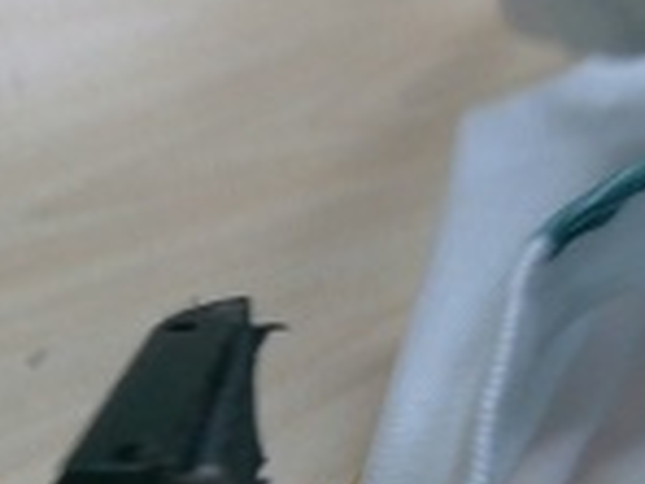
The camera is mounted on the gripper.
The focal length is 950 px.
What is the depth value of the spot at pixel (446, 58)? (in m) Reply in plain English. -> Looking through the camera, the spot at pixel (446, 58) is about 0.254 m away.
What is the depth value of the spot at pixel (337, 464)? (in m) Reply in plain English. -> Looking through the camera, the spot at pixel (337, 464) is about 0.199 m away.
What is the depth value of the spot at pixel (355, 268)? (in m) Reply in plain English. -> Looking through the camera, the spot at pixel (355, 268) is about 0.222 m away.
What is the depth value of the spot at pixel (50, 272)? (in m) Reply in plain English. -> Looking through the camera, the spot at pixel (50, 272) is about 0.217 m away.
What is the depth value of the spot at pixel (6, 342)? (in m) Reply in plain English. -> Looking through the camera, the spot at pixel (6, 342) is about 0.209 m away.
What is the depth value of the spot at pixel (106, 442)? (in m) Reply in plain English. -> Looking through the camera, the spot at pixel (106, 442) is about 0.077 m away.
